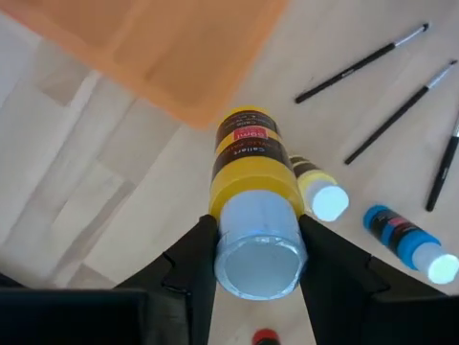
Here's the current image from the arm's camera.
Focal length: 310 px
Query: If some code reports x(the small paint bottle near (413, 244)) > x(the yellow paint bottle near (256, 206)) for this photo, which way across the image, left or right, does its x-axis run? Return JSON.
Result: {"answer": "right"}
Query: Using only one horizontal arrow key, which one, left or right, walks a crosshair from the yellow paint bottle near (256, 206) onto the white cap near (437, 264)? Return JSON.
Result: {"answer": "right"}
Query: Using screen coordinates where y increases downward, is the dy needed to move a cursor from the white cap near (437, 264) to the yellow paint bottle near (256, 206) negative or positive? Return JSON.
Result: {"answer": "negative"}
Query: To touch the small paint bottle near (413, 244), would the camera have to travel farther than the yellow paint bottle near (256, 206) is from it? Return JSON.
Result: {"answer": "yes"}
